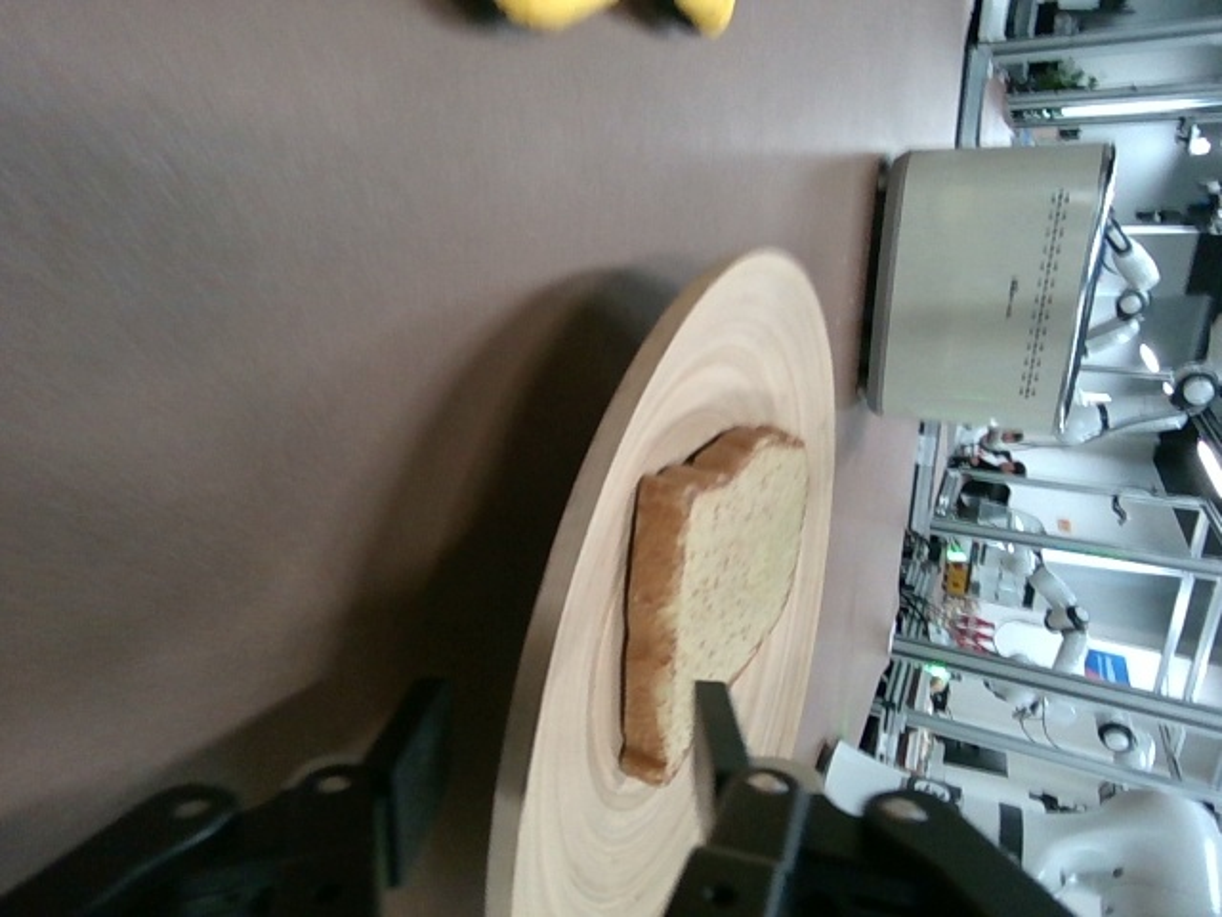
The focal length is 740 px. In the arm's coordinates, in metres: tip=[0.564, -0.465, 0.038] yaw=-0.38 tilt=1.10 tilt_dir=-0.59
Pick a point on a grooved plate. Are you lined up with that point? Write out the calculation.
Grooved plate: at (587, 841)
Going straight down, the gripper lands at: (549, 739)
Gap right in the image ≈ 0.044 m
Gap up in the image ≈ -0.072 m
Image right, in the arm's axes = (cos(yaw), sin(yaw)) = (cos(-0.38), sin(-0.38)) = (0.929, -0.371)
Image up, in the arm's axes = (-sin(yaw), cos(yaw)) = (0.371, 0.929)
Move = gap right · image right + gap up · image up = 0.044 · (0.929, -0.371) + (-0.072) · (0.371, 0.929) = (0.014, -0.083) m
Goal = tip + move = (0.564, -0.465) + (0.014, -0.083) = (0.578, -0.548) m
Length of the move = √(0.014² + (-0.083)²) = 0.084 m
Lined up (within 0.02 m)? 0.084 ≥ 0.02, so no
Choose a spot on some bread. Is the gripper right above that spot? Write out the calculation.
Bread: at (718, 516)
Going straight down, the gripper lands at: (549, 739)
Gap right in the image ≈ 0.104 m
Gap up in the image ≈ 0.019 m
Image right, in the arm's axes = (cos(yaw), sin(yaw)) = (cos(-0.38), sin(-0.38)) = (0.929, -0.371)
Image up, in the arm's axes = (-sin(yaw), cos(yaw)) = (0.371, 0.929)
Move = gap right · image right + gap up · image up = 0.104 · (0.929, -0.371) + 0.019 · (0.371, 0.929) = (0.104, -0.021) m
Goal = tip + move = (0.564, -0.465) + (0.104, -0.021) = (0.668, -0.486) m
Length of the move = √(0.104² + (-0.021)²) = 0.106 m
Lined up (within 0.02 m)? 0.106 ≥ 0.02, so no
